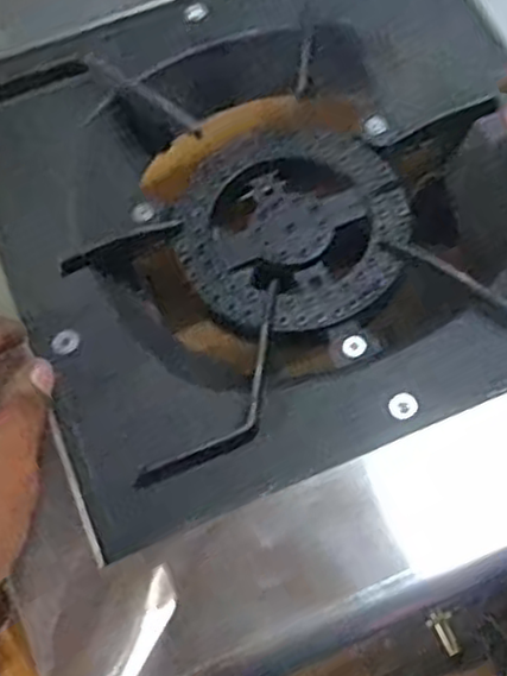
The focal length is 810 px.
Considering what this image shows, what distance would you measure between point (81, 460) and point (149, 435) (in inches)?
1.28

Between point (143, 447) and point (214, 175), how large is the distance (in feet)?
0.594

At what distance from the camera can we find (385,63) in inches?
19.10

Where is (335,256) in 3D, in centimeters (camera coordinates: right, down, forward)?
(4.6, -4.5, 46.0)

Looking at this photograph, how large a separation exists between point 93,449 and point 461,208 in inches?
9.23

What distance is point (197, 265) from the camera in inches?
18.10

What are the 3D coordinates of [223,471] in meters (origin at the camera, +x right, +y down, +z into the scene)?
(-0.013, 0.061, 0.368)

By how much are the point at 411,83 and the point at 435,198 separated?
0.236 feet

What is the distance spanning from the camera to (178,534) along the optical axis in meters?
0.352

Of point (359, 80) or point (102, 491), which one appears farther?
point (359, 80)

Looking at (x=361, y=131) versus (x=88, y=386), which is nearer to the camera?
(x=88, y=386)

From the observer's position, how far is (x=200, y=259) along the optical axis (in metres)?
0.462

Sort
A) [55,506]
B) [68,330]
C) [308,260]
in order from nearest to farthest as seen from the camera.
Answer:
[55,506] < [68,330] < [308,260]

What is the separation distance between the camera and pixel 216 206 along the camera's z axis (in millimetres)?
479

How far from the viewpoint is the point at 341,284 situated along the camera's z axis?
0.446 m

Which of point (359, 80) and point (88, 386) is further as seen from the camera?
point (359, 80)

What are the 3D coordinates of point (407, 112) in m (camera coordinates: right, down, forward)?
(0.089, -0.129, 0.478)

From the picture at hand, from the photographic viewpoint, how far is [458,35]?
0.472 meters

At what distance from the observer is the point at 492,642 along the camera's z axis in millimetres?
575

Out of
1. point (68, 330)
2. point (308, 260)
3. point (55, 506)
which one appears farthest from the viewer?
point (308, 260)

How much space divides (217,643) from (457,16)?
14.41 inches

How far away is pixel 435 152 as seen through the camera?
463 millimetres

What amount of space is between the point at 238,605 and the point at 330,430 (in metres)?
0.089
